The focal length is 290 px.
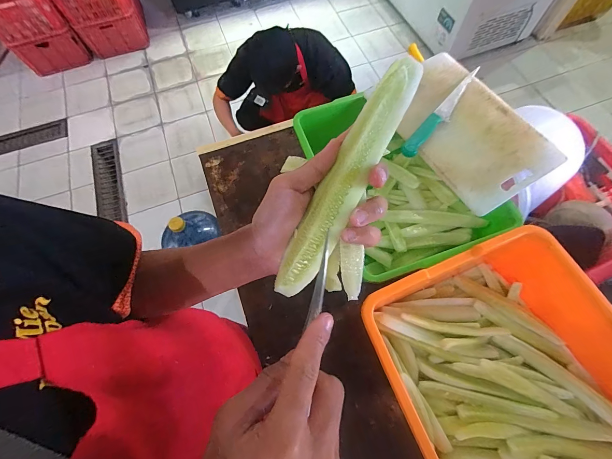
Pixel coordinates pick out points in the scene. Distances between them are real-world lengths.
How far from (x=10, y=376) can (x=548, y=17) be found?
9.329 ft

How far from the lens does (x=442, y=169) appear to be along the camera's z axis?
538 mm

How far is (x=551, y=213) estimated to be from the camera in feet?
2.454

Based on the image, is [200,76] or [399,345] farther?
[200,76]

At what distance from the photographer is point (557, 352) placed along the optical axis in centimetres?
48.7

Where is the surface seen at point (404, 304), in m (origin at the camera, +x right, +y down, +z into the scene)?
(0.180, 0.136, 0.524)

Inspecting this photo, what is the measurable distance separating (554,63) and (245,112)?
2.009m

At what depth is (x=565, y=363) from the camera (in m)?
0.480

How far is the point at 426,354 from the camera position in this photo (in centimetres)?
50.6

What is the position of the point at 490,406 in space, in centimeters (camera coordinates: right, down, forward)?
(29.4, 28.2, 46.0)

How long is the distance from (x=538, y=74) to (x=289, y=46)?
5.531 feet

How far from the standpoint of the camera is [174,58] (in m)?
2.135

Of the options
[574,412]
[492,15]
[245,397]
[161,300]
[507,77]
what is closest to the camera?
[245,397]

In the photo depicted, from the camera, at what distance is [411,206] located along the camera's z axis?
0.617 m

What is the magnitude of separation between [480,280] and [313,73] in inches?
46.60

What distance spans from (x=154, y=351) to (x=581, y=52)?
2.819 metres

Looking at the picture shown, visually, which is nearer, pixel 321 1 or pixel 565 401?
pixel 565 401

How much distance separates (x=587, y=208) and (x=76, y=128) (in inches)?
101.17

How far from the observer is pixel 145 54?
212.7 cm

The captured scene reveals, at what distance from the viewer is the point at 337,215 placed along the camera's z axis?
231 millimetres

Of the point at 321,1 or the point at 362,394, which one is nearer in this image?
the point at 362,394

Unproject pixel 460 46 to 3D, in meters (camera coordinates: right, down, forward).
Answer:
(0.971, -1.148, 1.806)

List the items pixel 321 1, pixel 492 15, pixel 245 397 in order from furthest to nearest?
pixel 321 1 > pixel 492 15 > pixel 245 397
